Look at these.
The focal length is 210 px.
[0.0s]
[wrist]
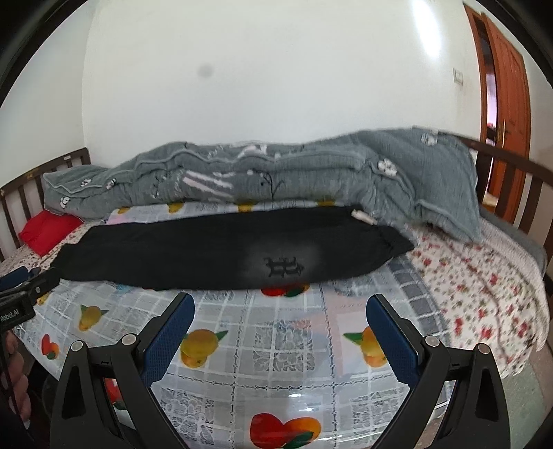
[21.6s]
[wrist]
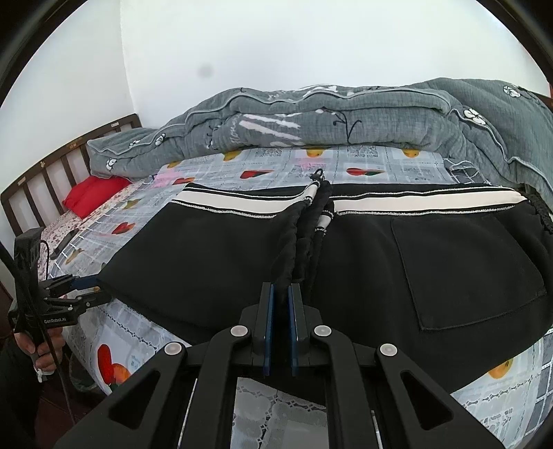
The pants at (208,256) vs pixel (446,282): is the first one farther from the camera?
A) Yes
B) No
A)
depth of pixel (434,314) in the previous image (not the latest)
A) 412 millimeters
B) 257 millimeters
B)
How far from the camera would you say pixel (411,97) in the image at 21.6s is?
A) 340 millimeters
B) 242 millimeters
A)
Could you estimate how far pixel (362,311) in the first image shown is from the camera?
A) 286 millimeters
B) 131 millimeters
A)
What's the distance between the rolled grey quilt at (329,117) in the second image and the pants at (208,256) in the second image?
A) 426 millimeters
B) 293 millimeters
A)
